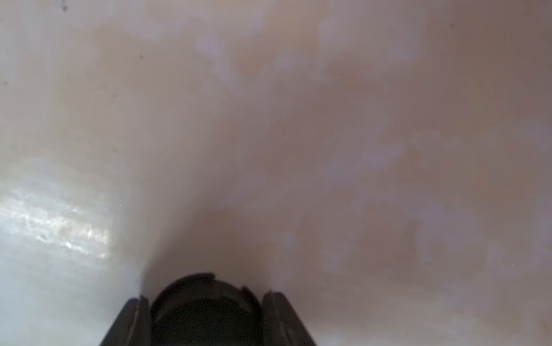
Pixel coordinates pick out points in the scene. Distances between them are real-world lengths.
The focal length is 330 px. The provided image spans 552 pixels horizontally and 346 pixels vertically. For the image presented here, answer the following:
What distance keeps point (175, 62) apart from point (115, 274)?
5.9cm

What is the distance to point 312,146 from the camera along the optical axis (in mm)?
95

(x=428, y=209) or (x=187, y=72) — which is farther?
(x=428, y=209)

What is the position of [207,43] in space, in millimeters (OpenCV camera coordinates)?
(-18, -31, 80)

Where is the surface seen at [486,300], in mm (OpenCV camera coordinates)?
(62, 35, 123)

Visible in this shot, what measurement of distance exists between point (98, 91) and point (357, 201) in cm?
7.7

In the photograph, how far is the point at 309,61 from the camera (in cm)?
8.7

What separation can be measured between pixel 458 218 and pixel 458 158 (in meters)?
0.02

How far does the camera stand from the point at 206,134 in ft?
0.28

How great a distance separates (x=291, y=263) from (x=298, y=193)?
0.02 meters

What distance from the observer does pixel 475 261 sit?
0.12m

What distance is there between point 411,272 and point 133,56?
0.10 m

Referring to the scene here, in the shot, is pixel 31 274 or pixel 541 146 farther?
pixel 541 146

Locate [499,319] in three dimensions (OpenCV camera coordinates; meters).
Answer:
(0.066, 0.041, 0.127)

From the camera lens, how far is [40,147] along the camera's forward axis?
0.08 m

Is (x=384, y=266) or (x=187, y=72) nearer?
(x=187, y=72)

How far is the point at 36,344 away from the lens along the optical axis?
9.4 cm

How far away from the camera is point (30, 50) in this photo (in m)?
0.07

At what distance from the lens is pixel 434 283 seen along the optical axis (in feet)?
0.39

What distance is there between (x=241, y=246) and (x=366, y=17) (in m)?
0.07

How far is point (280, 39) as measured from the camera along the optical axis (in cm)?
8.4
